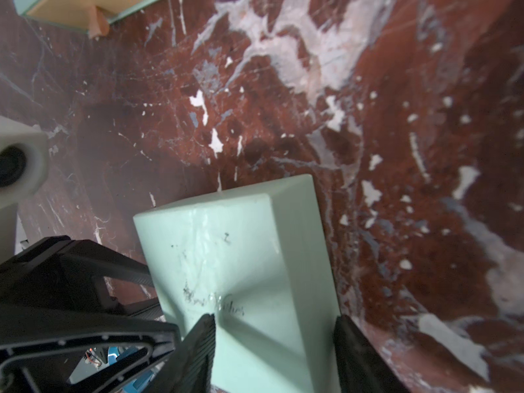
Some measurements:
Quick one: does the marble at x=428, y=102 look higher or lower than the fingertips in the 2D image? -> The marble at x=428, y=102 is higher in the 2D image.
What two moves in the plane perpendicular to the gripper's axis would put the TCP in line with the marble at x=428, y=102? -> It's 5.0 centimeters right and 8.2 centimeters up.
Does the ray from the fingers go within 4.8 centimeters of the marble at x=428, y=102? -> Nope
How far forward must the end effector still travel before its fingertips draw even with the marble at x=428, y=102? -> 1.4 centimeters from the fingertips.
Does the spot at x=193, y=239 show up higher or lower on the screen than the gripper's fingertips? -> In the image, the spot at x=193, y=239 appears higher than the gripper's fingertips.
